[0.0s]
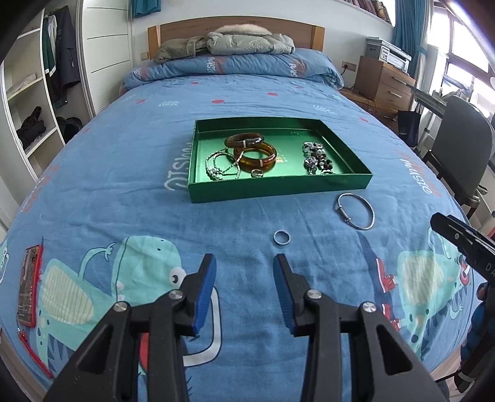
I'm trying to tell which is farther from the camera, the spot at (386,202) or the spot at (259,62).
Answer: spot at (259,62)
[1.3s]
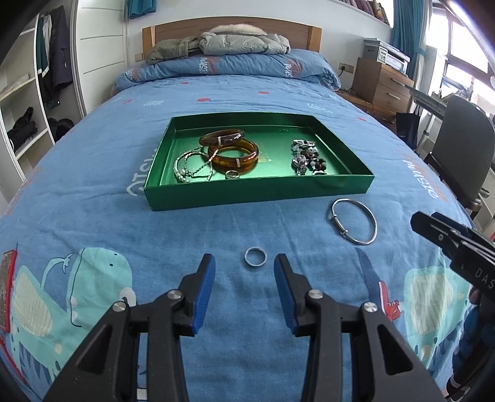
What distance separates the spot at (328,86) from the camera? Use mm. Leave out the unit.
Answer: 1052
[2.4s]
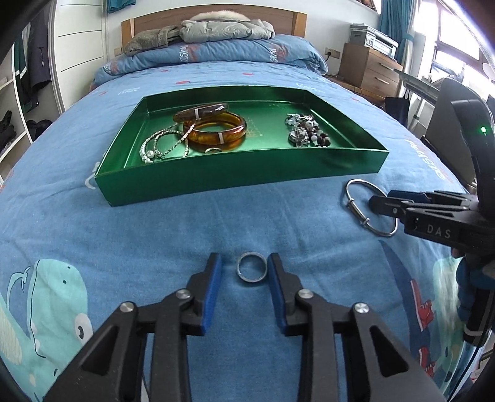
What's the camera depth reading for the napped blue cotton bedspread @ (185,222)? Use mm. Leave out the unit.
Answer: 133
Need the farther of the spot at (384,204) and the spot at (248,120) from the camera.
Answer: spot at (248,120)
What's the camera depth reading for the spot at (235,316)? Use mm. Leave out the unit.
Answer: 96
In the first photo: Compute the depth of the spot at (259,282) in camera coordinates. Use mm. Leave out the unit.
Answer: 194
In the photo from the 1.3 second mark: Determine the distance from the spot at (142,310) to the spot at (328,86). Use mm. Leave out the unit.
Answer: 1491
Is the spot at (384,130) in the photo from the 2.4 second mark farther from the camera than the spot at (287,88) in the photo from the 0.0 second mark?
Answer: no
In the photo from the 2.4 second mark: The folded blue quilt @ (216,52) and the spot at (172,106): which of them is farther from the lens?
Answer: folded blue quilt @ (216,52)
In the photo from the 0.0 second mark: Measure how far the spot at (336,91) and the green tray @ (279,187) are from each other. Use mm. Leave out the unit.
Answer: 1161
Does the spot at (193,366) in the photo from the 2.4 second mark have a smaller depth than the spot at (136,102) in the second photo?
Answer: yes
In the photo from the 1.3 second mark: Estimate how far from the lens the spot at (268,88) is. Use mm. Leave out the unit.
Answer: 702
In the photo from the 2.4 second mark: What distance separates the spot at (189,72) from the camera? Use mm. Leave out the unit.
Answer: 559
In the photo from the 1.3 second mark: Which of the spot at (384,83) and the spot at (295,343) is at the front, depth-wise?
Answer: spot at (295,343)
